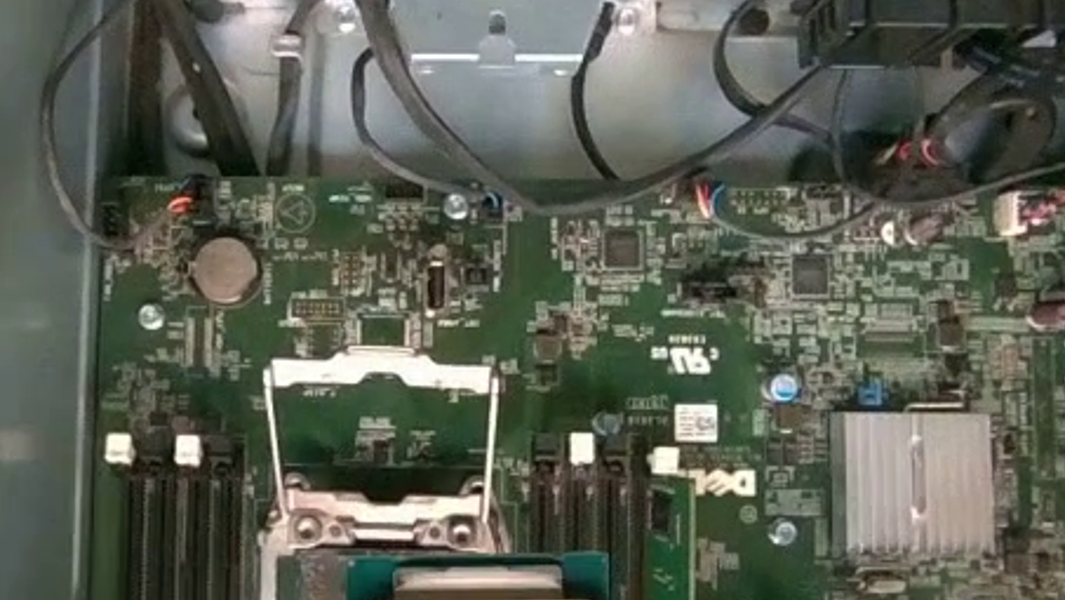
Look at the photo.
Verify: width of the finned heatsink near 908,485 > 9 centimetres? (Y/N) N
